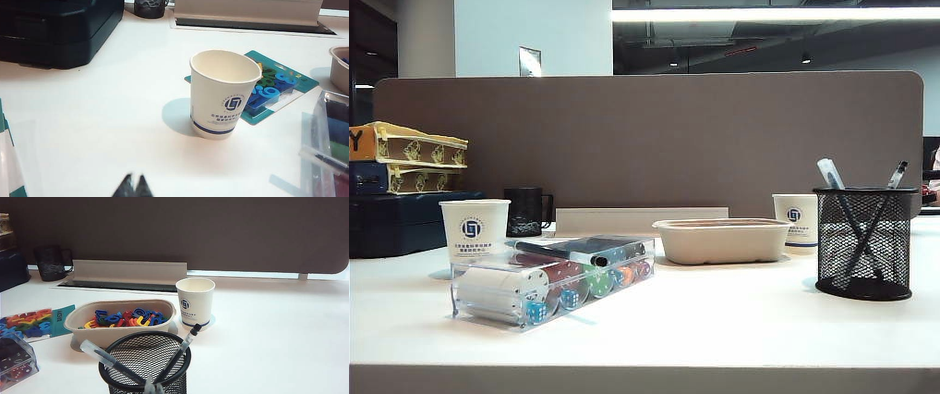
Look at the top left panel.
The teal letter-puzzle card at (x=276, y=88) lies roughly 14 in from the fingertips.
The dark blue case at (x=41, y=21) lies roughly 13 in from the fingertips.
